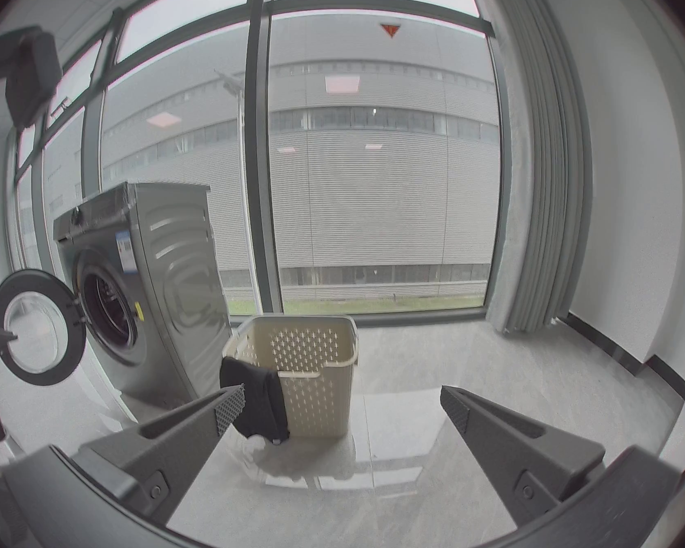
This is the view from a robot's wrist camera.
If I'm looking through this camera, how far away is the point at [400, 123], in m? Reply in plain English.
Measured from the camera, the point at [400, 123] is 0.974 m away.
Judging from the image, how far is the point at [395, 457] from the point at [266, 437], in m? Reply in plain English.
The vector from the point at [395, 457] to the point at [266, 437] has a length of 0.403 m.
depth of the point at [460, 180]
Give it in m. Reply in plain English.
The depth of the point at [460, 180] is 1.086 m.
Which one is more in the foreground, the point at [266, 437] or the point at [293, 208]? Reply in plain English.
Between the point at [293, 208] and the point at [266, 437], the nearer to the camera turns out to be the point at [266, 437].
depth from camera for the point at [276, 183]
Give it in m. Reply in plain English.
The point at [276, 183] lies at roughly 1.063 m from the camera.
